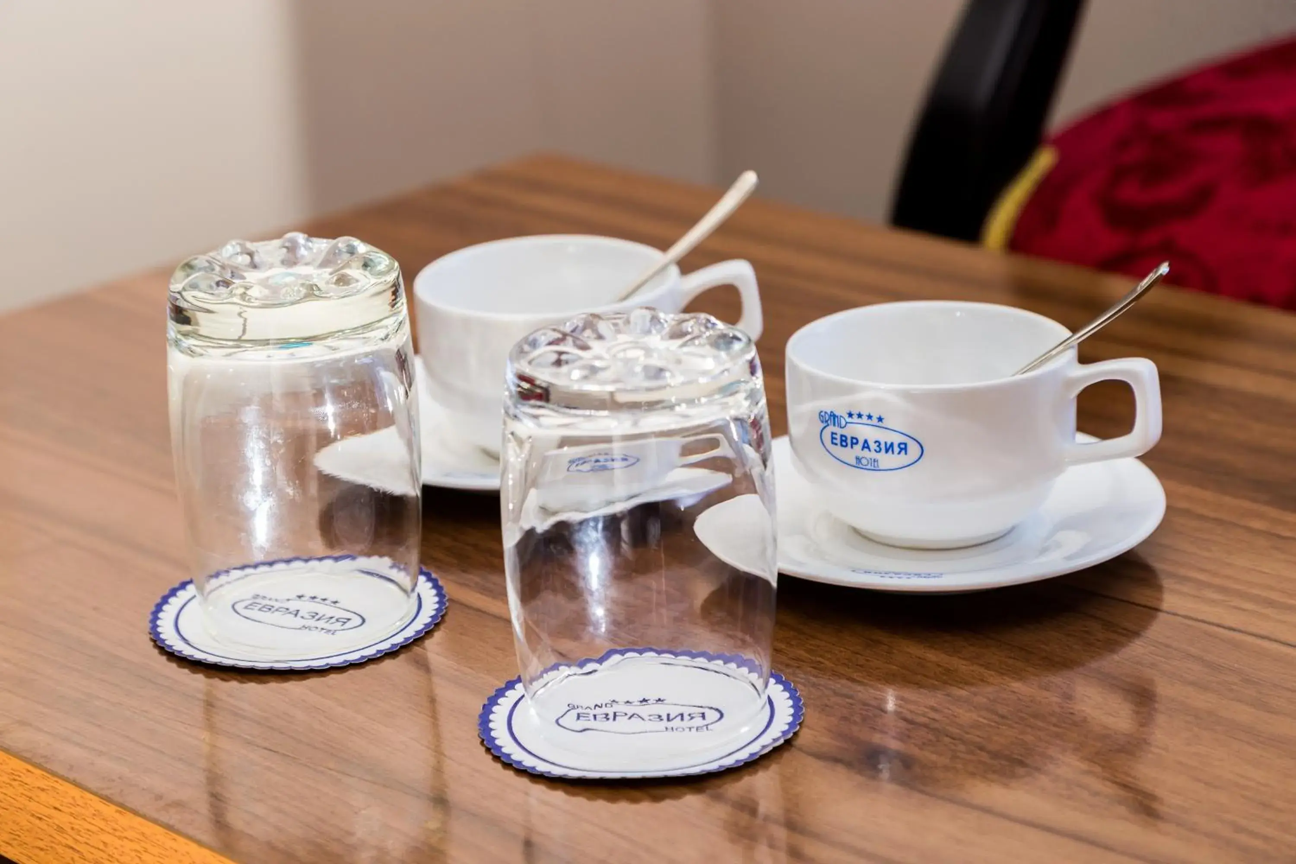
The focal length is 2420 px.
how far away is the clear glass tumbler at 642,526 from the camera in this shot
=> 68.5 cm
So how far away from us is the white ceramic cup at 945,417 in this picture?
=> 73.6 cm
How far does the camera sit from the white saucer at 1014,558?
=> 76.0 cm
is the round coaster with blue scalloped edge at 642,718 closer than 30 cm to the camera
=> No
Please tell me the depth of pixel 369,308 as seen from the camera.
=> 72.1 cm
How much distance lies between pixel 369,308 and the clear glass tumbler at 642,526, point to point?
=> 10.9 cm
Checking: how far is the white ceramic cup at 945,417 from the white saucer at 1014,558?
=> 5.6 cm
